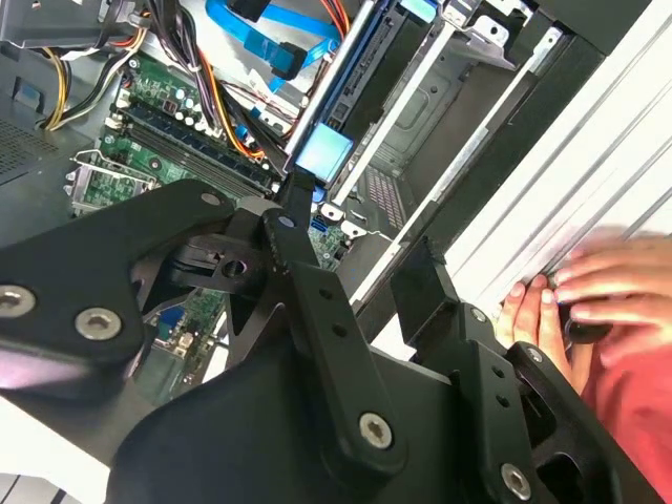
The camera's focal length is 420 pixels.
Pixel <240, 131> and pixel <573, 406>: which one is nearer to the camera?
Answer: pixel <573, 406>
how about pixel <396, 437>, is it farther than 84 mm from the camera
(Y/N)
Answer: N
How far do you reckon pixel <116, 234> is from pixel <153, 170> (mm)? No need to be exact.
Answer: 335
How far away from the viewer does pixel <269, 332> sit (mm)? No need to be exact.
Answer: 93
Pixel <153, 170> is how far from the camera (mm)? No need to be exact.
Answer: 382
